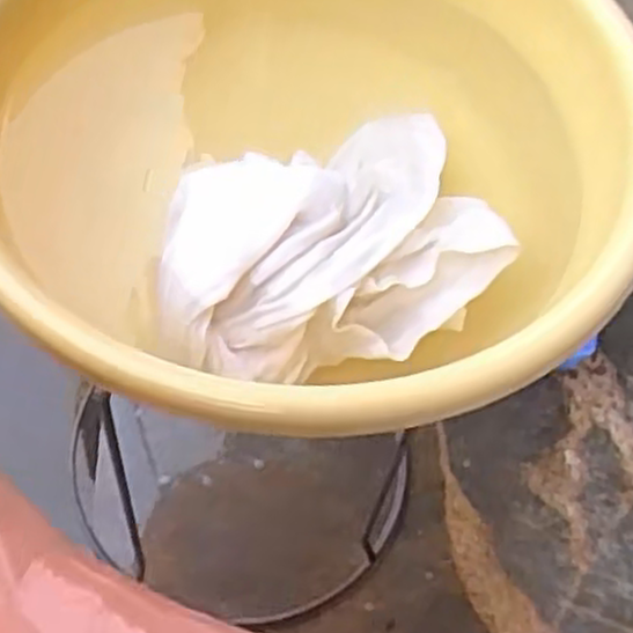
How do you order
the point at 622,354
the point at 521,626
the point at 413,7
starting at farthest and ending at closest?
the point at 622,354
the point at 521,626
the point at 413,7

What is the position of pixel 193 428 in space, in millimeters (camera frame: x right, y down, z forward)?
(-130, 117, 957)

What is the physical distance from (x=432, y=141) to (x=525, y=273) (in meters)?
0.109

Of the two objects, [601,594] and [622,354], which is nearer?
[601,594]

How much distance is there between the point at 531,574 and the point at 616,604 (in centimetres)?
8.1

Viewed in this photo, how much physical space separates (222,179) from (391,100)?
0.642ft

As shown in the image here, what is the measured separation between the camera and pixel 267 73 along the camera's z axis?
64.2 cm

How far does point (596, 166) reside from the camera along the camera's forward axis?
0.539 m

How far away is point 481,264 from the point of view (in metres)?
0.496

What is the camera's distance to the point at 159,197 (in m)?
0.485

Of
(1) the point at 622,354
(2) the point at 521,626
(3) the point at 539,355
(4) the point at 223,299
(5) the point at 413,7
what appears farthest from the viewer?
(1) the point at 622,354

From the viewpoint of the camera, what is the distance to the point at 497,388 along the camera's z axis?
39.7cm

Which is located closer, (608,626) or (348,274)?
(348,274)

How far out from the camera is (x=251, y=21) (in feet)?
2.029

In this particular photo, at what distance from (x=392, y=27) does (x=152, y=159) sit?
8.51 inches

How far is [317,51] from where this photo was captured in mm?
629

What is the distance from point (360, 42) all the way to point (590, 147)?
17.6cm

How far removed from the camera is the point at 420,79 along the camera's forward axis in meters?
0.623

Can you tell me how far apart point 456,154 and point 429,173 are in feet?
0.317

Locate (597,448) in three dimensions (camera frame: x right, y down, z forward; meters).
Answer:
(0.296, 0.136, 1.003)

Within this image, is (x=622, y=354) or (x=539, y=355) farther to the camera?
(x=622, y=354)

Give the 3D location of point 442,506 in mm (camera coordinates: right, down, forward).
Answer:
(124, 187, 938)

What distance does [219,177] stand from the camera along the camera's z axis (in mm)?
495
